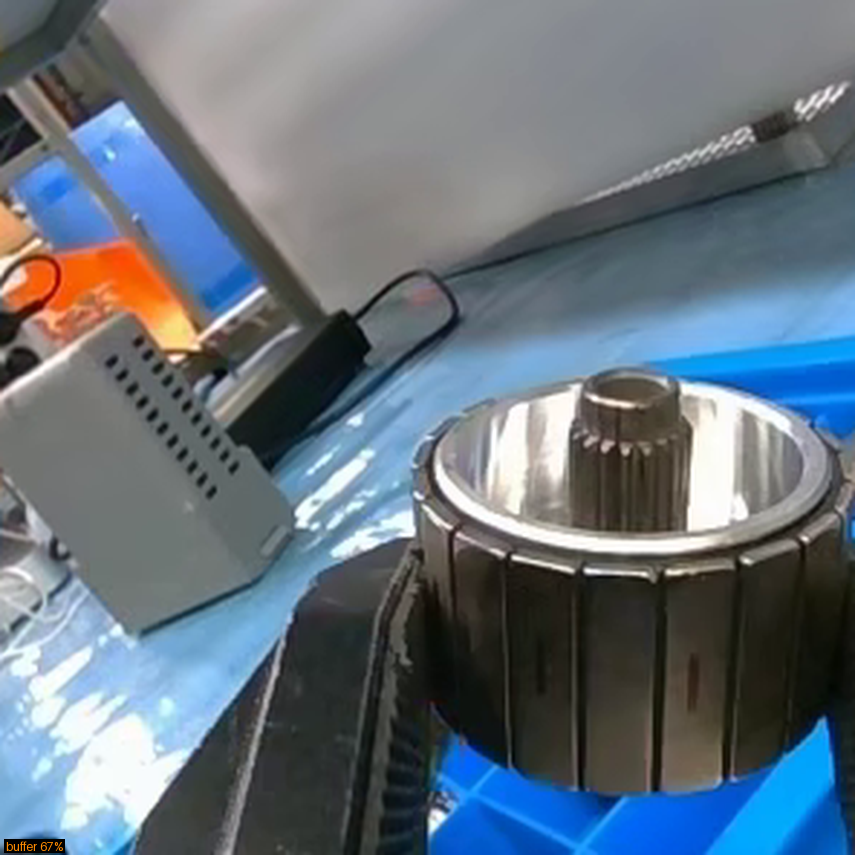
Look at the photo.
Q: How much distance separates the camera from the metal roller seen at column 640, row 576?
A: Around 7.7 centimeters.
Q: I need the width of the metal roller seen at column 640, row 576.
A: Around 3.1 centimeters.
